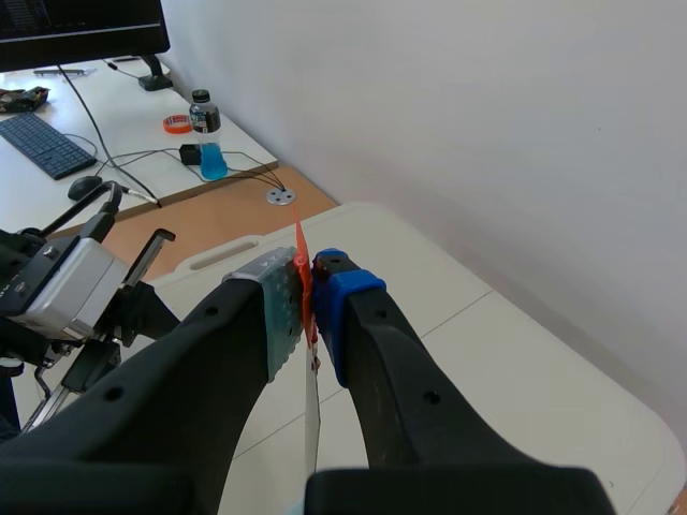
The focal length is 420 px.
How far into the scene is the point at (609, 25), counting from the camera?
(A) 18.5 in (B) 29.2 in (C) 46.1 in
(A)
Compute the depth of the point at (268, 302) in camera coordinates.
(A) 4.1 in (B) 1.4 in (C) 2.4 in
(A)
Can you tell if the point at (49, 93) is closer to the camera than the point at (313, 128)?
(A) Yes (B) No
(B)
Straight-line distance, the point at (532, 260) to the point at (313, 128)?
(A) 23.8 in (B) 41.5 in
(A)
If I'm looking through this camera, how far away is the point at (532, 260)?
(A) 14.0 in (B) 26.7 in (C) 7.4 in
(B)
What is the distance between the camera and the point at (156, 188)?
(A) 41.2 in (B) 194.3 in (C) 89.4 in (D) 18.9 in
(A)
